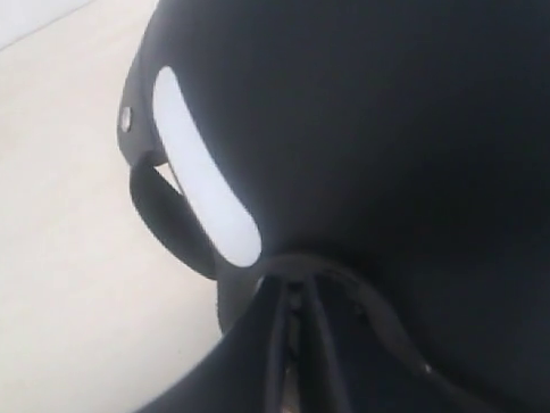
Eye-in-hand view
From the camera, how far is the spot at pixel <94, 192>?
0.54 m
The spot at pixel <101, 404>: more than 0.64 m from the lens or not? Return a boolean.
false
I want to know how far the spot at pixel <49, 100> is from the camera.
0.58 m
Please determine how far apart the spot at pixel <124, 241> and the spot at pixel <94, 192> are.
0.06 m
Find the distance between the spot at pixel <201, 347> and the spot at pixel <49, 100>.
0.30 m
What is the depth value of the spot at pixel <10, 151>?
0.56 m
